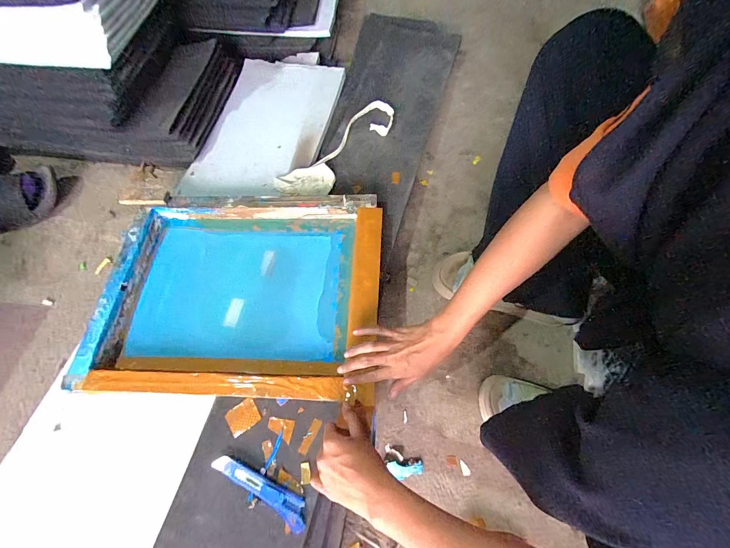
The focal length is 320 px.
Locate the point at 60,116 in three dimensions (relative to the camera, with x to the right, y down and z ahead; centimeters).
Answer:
(-60.6, -31.4, 63.4)

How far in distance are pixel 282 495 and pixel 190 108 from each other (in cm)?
78.9

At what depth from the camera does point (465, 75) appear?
89.8cm

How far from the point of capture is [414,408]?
53.8 cm

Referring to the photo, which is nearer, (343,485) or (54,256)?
(343,485)

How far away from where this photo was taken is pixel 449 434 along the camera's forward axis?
1.708 ft

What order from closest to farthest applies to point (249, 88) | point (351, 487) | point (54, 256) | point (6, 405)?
point (351, 487), point (6, 405), point (54, 256), point (249, 88)

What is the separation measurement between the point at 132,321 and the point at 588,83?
0.780 m

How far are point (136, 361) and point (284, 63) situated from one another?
2.522ft

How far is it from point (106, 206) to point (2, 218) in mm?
227

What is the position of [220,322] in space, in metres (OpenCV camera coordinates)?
(-0.246, 0.083, 0.544)

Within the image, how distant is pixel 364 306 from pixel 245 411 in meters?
0.243

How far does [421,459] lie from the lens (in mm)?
502

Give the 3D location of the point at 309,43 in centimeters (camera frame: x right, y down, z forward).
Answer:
(-15.1, -62.8, 86.7)

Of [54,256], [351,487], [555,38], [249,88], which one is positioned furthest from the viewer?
[249,88]

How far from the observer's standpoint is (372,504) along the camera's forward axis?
1.045 feet

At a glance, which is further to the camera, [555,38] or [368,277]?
[368,277]

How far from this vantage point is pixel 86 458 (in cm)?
47.7

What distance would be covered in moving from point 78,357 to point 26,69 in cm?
55.4

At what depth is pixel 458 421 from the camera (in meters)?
0.529

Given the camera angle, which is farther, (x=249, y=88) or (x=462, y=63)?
(x=462, y=63)

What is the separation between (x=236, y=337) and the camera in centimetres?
53.2

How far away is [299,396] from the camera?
0.458 m
